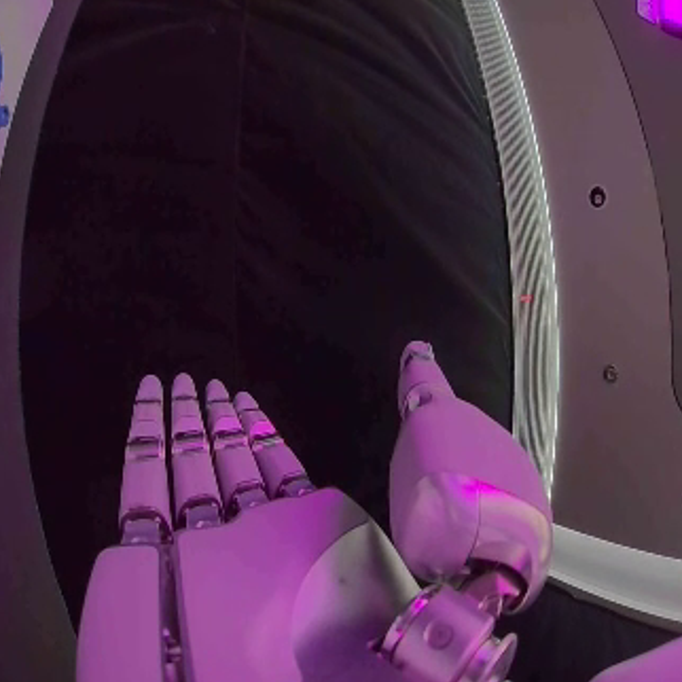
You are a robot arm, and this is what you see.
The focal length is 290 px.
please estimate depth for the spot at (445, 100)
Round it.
110 cm
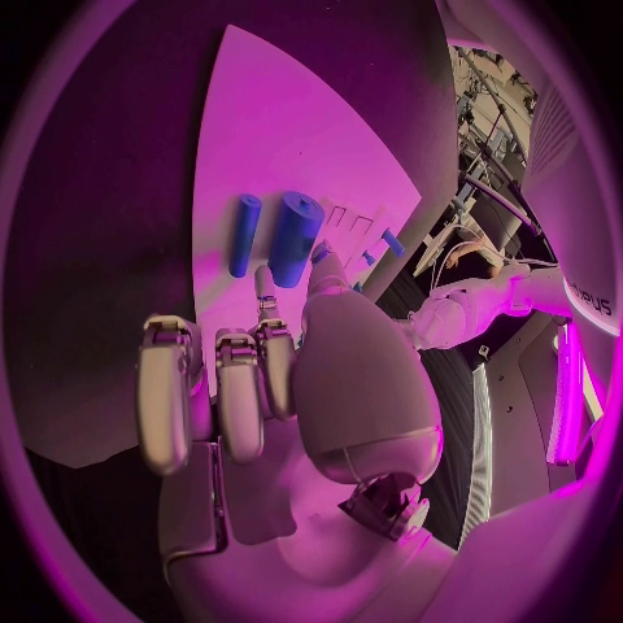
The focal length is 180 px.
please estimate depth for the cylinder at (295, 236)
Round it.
11 cm
